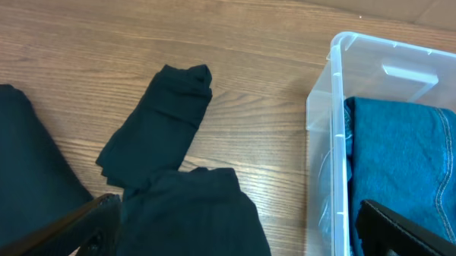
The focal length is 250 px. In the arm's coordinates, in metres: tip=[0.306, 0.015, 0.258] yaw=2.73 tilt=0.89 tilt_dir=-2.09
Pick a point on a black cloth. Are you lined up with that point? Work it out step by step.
Black cloth: pixel (40, 192)
Spot straight below the gripper: (210, 224)
Gap right in the image: about -0.197 m
Gap up in the image: about 0.030 m
Image right, in the arm's axes = (cos(yaw), sin(yaw)) = (cos(2.73), sin(2.73)) = (-0.916, 0.400)
Image up, in the arm's axes = (-sin(yaw), cos(yaw)) = (-0.400, -0.916)
Move = gap right * image right + gap up * image up = -0.197 * (-0.916, 0.400) + 0.030 * (-0.400, -0.916) = (0.168, -0.106) m
Target = tip + move = (0.306, 0.015) + (0.168, -0.106) = (0.474, -0.091) m
Length of the move = sqrt(0.168^2 + (-0.106)^2) = 0.199 m
Lined up (within 0.02 m)? 0.199 >= 0.02, so no
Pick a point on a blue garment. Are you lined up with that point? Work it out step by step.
Blue garment: pixel (412, 142)
Spot straight below the gripper: (210, 224)
Gap right in the image: about 0.279 m
Gap up in the image: about 0.110 m
Image right, in the arm's axes = (cos(yaw), sin(yaw)) = (cos(2.73), sin(2.73)) = (-0.916, 0.400)
Image up, in the arm's axes = (-sin(yaw), cos(yaw)) = (-0.400, -0.916)
Move = gap right * image right + gap up * image up = 0.279 * (-0.916, 0.400) + 0.110 * (-0.400, -0.916) = (-0.300, 0.011) m
Target = tip + move = (0.306, 0.015) + (-0.300, 0.011) = (0.006, 0.026) m
Length of the move = sqrt((-0.300)^2 + 0.011^2) = 0.300 m
Lined up (within 0.02 m)? 0.300 >= 0.02, so no
